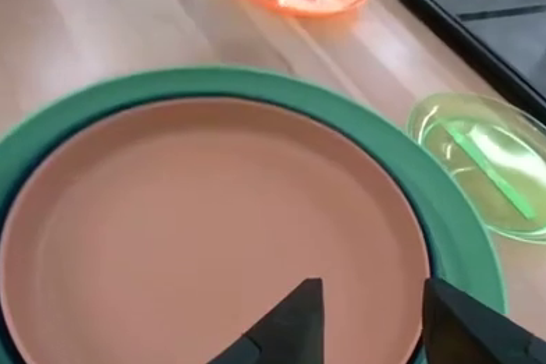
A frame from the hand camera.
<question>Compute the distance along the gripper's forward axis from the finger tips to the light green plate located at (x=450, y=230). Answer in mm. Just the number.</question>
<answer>143</answer>
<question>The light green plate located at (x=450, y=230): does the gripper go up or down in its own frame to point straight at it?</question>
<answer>down</answer>
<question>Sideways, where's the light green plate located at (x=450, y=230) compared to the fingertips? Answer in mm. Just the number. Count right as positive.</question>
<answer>+56</answer>
